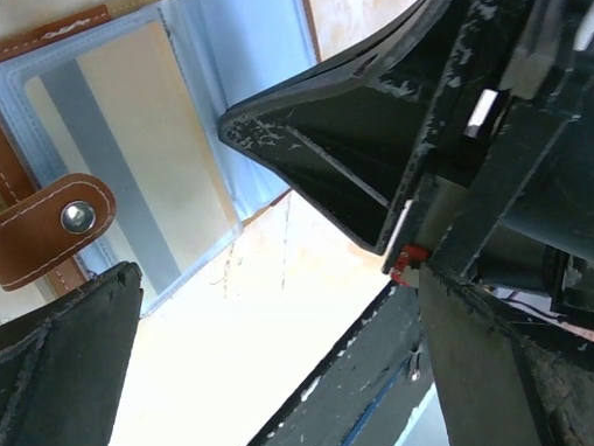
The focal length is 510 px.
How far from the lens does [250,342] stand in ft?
0.81

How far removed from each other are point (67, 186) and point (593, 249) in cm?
14.6

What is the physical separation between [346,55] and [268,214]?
0.10 m

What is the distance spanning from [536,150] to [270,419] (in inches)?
8.20

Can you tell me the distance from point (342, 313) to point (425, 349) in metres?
0.12

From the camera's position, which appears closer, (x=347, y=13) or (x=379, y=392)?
(x=347, y=13)

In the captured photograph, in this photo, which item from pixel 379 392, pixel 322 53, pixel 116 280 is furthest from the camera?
pixel 379 392

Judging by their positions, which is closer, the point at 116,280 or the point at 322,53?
the point at 116,280

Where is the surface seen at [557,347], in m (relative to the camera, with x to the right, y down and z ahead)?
(0.044, 0.021, 0.087)

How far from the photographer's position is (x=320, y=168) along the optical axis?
0.18m

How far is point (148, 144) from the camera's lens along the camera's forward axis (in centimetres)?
17.4

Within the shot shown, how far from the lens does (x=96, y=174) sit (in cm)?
16.1

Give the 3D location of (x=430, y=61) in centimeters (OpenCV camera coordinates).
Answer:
(3.4, -4.1, 12.8)

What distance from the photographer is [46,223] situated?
13.7 cm

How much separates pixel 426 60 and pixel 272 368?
0.18m

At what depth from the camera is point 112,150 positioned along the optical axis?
164 mm

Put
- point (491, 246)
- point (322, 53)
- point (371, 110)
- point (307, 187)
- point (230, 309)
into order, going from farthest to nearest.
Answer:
point (491, 246) → point (322, 53) → point (230, 309) → point (307, 187) → point (371, 110)

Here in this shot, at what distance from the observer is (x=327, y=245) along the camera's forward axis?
0.937 ft

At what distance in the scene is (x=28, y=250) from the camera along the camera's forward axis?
136mm

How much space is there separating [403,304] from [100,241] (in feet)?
0.81

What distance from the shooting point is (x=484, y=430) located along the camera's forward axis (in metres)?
0.10

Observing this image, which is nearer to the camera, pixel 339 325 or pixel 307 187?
pixel 307 187

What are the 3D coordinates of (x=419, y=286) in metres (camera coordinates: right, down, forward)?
(0.036, 0.019, 0.150)
